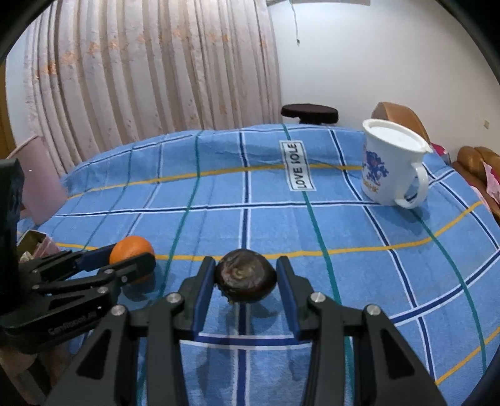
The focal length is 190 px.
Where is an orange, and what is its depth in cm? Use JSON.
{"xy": [132, 245], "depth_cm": 14.5}
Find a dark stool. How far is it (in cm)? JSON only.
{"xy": [318, 114], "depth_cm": 158.1}
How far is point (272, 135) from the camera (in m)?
0.287
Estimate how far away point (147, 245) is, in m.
0.152
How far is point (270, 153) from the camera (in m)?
0.279
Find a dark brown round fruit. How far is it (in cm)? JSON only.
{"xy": [245, 276], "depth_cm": 11.0}
